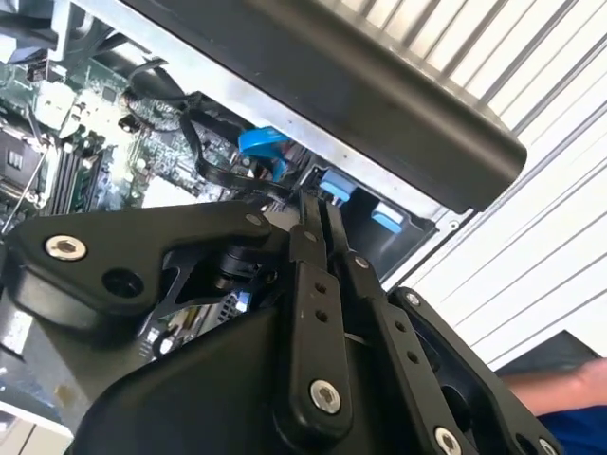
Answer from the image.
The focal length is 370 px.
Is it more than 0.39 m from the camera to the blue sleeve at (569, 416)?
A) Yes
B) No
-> A)
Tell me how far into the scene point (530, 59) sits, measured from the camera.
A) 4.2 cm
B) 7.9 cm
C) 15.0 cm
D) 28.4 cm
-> D)
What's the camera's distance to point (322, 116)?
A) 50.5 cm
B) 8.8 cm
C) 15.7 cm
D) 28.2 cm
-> C)
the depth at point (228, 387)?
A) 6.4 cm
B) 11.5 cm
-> A)
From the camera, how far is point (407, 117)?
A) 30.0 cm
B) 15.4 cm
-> B)
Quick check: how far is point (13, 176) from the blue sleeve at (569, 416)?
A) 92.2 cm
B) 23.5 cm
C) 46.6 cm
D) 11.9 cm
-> A)
